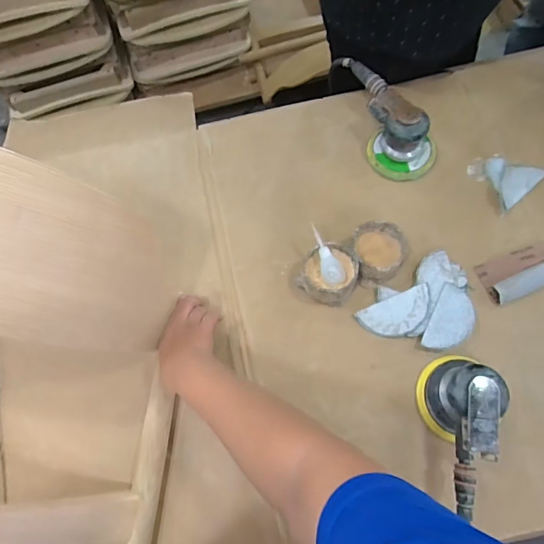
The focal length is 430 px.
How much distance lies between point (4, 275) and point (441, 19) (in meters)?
0.710

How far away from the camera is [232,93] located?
161.6 centimetres

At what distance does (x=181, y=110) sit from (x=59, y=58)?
74.5 centimetres

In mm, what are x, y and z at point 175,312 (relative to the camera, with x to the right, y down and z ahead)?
(-137, 58, 613)

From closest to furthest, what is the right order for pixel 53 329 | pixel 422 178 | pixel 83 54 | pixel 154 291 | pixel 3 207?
pixel 3 207, pixel 53 329, pixel 154 291, pixel 422 178, pixel 83 54

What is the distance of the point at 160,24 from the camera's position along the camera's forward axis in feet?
4.459

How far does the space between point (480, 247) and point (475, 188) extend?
0.354 ft

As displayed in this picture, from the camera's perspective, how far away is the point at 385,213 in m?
0.719

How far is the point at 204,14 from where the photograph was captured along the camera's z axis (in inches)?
54.70

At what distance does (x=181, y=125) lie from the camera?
83.1 cm

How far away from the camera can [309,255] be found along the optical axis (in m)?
0.661

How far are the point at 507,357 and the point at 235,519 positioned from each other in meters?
0.441

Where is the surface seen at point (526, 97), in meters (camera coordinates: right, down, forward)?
(0.462, -0.317, 0.779)

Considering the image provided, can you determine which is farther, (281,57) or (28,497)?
(281,57)

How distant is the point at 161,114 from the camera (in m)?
0.864

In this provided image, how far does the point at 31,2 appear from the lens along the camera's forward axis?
3.727 feet

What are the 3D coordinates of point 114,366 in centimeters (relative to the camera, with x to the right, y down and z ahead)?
(-23.7, 14.2, 64.7)

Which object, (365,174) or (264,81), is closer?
(365,174)

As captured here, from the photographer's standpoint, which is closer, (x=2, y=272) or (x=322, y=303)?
(x=2, y=272)

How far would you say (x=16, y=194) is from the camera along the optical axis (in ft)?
1.378

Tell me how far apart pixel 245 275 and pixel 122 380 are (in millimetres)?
245

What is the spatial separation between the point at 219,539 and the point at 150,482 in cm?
11.5

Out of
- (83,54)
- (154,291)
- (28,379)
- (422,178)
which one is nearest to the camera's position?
(154,291)
